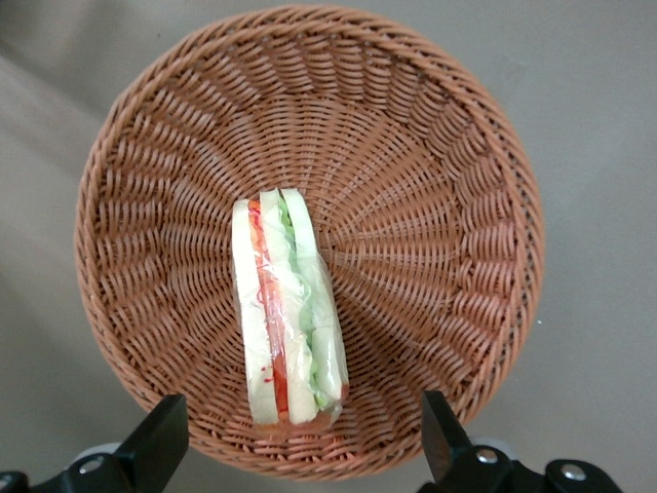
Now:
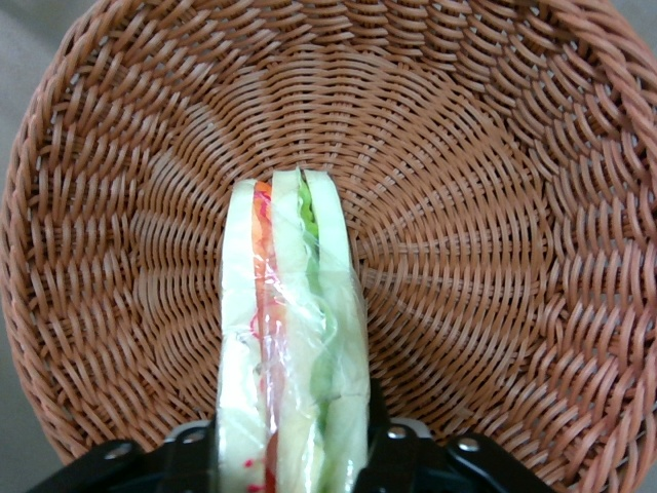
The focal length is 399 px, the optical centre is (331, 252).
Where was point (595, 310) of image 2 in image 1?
[487, 265]
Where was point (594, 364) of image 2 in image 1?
[487, 299]
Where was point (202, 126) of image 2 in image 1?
[209, 159]
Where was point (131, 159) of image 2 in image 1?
[158, 187]
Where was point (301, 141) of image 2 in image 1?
[283, 166]
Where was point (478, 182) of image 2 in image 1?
[408, 185]
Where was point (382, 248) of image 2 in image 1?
[346, 236]
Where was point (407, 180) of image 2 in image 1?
[359, 188]
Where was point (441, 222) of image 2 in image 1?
[385, 215]
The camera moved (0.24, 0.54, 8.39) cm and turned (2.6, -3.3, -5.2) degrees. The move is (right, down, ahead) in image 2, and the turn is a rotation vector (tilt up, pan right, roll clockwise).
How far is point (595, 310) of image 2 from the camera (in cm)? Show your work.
In image 1: (487, 265)
Lens distortion: small
Without the rotation = (487, 265) rotated by (-2.6, 3.3, 5.2) degrees = (512, 299)
Parallax in x = 512 - 595 = -83 px
Pixels from centre = 512 - 331 = 181 px
Depth = (focal length × move right - pixels from centre × move ahead) / parallax = (399 × 0.24 - 181 × 8.39) / (-83) = (95.76 - 1518.59) / (-83) = -1422.83 / (-83) = 17.1 cm
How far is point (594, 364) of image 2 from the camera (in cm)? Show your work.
In image 1: (487, 299)
Lens distortion: small
Without the rotation = (487, 299) rotated by (-2.6, 3.3, 5.2) degrees = (509, 334)
Parallax in x = 509 - 594 = -85 px
Pixels from centre = 509 - 331 = 178 px
Depth = (focal length × move right - pixels from centre × move ahead) / parallax = (399 × 0.24 - 178 × 8.39) / (-85) = (95.76 - 1493.42) / (-85) = -1397.66 / (-85) = 16.4 cm
